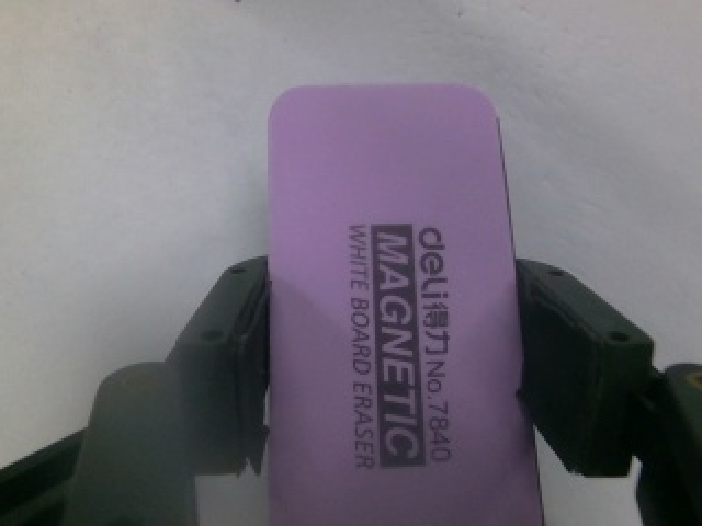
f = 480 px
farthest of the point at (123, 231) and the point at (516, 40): the point at (516, 40)
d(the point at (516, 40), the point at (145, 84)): 0.123 metres
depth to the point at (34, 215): 0.137 metres
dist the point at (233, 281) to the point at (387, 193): 0.033 metres
